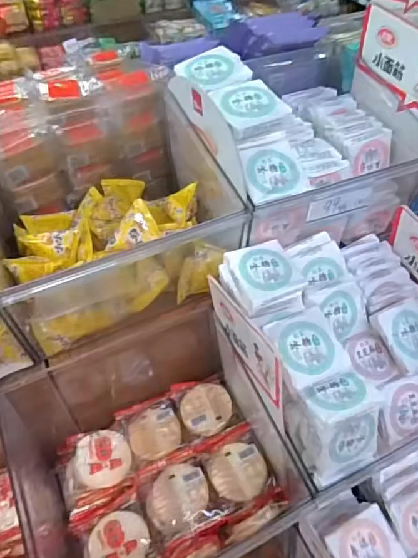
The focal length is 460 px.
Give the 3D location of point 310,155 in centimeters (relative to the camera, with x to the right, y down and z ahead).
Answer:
(14.5, -17.6, 64.6)

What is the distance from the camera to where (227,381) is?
732mm

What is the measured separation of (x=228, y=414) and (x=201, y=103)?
44.9 cm

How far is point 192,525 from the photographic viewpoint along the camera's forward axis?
2.015 feet

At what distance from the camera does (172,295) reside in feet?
2.21

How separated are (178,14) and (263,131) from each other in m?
2.29

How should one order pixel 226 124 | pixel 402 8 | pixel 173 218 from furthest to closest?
pixel 402 8, pixel 173 218, pixel 226 124

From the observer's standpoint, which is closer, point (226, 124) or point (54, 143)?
point (226, 124)

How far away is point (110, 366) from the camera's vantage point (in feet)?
2.56

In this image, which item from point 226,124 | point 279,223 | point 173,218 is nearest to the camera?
point 226,124

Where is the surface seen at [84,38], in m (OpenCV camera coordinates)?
(-0.617, -1.190, 2.269)

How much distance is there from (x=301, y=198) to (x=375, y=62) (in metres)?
0.30

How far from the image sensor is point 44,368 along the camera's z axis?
63.4 cm

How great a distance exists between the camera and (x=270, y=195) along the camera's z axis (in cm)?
56.1

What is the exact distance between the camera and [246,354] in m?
0.59

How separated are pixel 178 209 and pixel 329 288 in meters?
0.25

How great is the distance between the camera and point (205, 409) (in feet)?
2.30

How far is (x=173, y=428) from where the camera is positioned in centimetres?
70.1

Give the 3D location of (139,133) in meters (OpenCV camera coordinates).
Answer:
(-0.113, -0.237, 0.747)

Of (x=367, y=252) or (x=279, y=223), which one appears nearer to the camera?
(x=279, y=223)

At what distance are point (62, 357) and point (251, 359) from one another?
0.26m

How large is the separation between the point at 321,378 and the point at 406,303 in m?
0.21

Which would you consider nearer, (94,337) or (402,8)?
(94,337)
